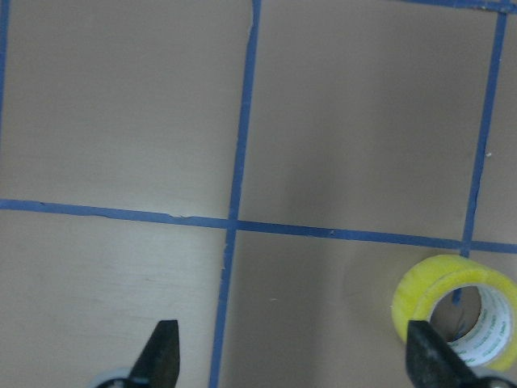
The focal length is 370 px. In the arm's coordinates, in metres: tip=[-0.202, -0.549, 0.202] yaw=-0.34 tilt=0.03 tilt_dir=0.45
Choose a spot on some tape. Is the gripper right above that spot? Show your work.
Tape: at (489, 345)
Spot straight below the gripper: (269, 238)
Error right in the image ~ 0.207 m
Error up in the image ~ -0.104 m
Image right, in the arm's axes = (cos(yaw), sin(yaw)) = (cos(-0.34), sin(-0.34)) = (0.943, -0.333)
Image up, in the arm's axes = (-sin(yaw), cos(yaw)) = (0.333, 0.943)
Move = error right * image right + error up * image up = 0.207 * (0.943, -0.333) + (-0.104) * (0.333, 0.943) = (0.161, -0.167) m
New position = tip + move = (-0.202, -0.549) + (0.161, -0.167) = (-0.041, -0.716) m
Length of the move = sqrt(0.161**2 + (-0.167)**2) = 0.232 m
Lined up (within 0.02 m)? 0.232 >= 0.02, so no
